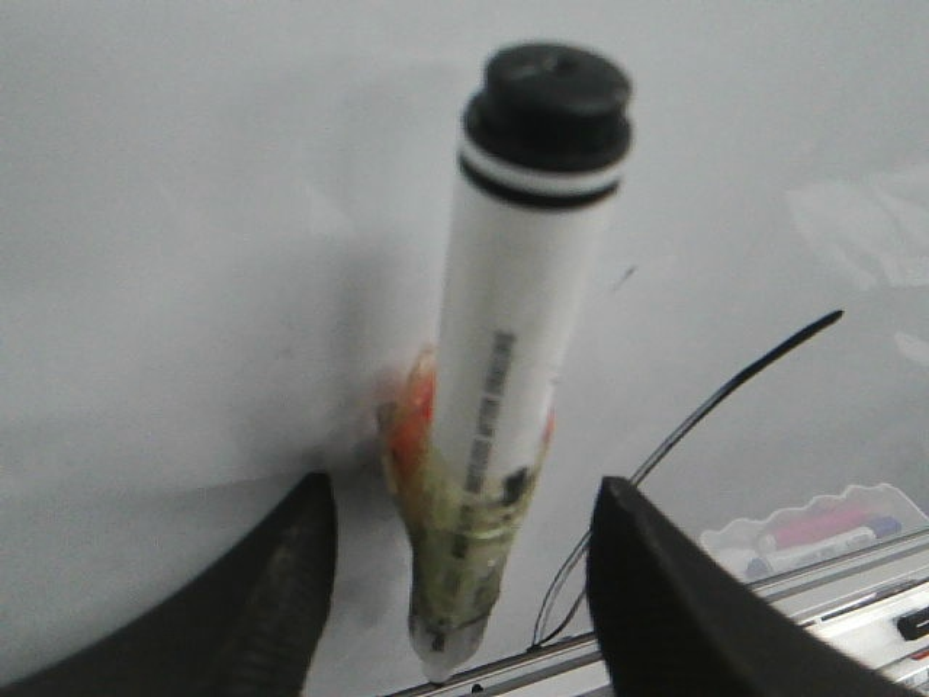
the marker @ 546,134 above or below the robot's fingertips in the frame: above
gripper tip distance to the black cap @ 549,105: 0.075 m
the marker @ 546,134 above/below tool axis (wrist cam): up by 0.065 m
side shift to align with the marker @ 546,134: right by 0.007 m
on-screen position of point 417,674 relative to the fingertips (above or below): below
